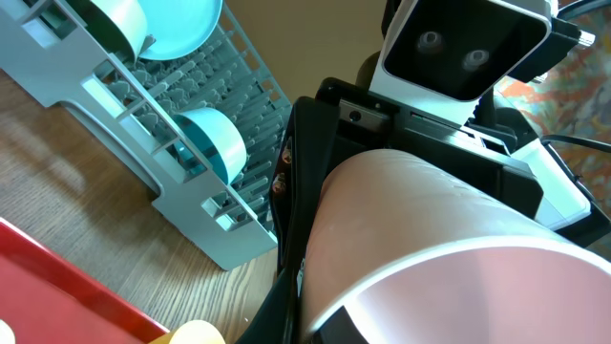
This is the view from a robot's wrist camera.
When the surface at (398, 186) and the surface at (262, 217) are compared by camera distance, the farther is the surface at (262, 217).
The vector from the surface at (220, 231) to the surface at (398, 186) has a length of 0.379m.
The estimated distance from the surface at (564, 180) to the surface at (307, 78) is 0.621m.
The surface at (320, 254) lies at roughly 0.079m from the camera.
